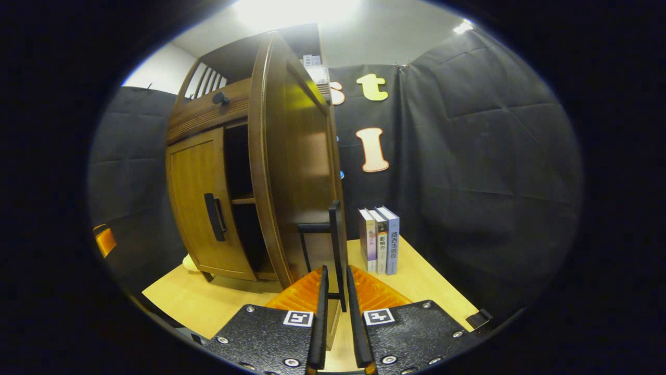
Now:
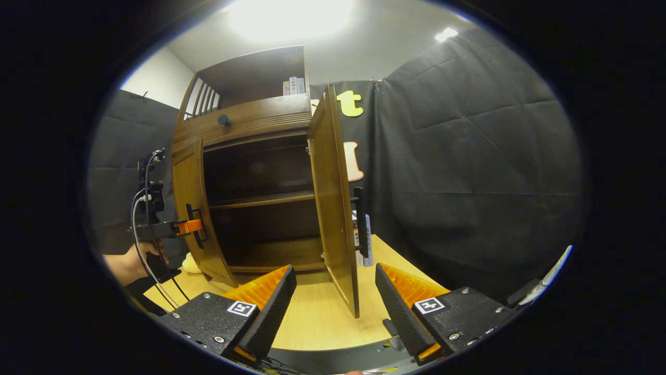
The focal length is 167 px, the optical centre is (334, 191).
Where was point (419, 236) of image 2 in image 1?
[447, 239]
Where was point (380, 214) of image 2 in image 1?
[405, 211]
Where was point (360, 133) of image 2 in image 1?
[385, 119]
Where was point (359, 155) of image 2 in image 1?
[384, 143]
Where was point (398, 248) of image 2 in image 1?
[421, 250]
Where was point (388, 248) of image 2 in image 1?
[413, 252]
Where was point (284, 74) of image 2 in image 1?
[298, 52]
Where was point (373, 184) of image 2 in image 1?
[399, 176]
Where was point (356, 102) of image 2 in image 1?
[379, 86]
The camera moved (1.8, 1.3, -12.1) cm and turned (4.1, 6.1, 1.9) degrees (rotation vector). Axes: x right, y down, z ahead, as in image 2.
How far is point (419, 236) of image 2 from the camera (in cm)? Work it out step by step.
Same point in image 1: (447, 239)
Lens distortion: too large to triangulate
Depth ~ 77.2 cm
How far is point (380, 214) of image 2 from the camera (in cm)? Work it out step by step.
Same point in image 1: (405, 211)
Lens distortion: small
Corrected for the turn = (405, 211) rotated by (-4.1, -6.1, -1.9) degrees = (386, 220)
Shift in x = 386 - 380 = 6 px, too small to triangulate
Depth ~ 115.4 cm
